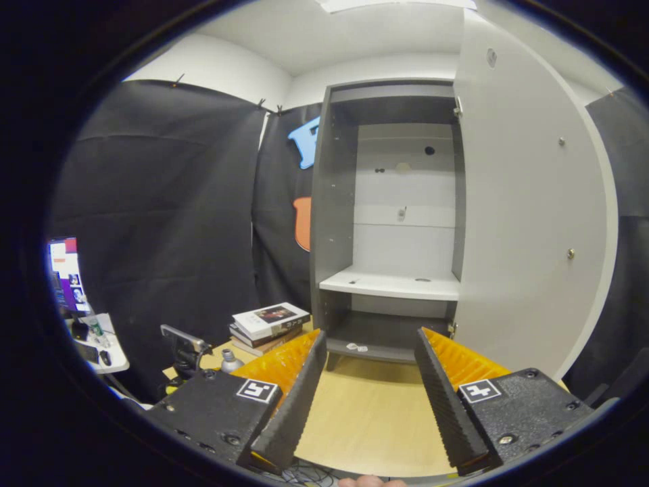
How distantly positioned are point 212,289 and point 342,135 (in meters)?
0.979

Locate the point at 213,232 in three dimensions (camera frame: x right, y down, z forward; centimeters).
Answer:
(-57.4, -6.6, 102.0)

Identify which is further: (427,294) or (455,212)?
(455,212)

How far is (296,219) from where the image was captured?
1.128 meters

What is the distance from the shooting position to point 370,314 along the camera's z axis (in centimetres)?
76.1

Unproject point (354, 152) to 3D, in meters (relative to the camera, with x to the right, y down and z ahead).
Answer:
(0.095, -0.376, 0.727)

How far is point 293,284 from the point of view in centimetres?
114.9

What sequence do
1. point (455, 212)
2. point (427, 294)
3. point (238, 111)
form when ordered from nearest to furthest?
point (427, 294) → point (455, 212) → point (238, 111)

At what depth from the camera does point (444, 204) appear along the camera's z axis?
640 mm

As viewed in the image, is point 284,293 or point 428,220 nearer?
point 428,220

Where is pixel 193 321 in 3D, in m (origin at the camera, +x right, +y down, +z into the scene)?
(-0.711, 0.440, 0.924)

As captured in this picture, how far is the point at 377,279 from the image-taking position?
0.586 metres

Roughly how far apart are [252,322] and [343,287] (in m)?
0.440

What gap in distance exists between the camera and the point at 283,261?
1.161 m

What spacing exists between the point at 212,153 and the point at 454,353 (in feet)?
4.349

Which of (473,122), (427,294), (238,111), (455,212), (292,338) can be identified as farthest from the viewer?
(238,111)

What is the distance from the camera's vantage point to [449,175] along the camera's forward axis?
62.4 centimetres

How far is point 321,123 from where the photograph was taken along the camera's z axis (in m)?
0.495

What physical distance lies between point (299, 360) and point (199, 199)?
1137mm

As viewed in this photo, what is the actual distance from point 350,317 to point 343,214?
410mm

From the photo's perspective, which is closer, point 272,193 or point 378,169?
point 378,169

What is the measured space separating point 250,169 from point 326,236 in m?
0.874

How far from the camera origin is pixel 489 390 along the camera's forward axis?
48 mm
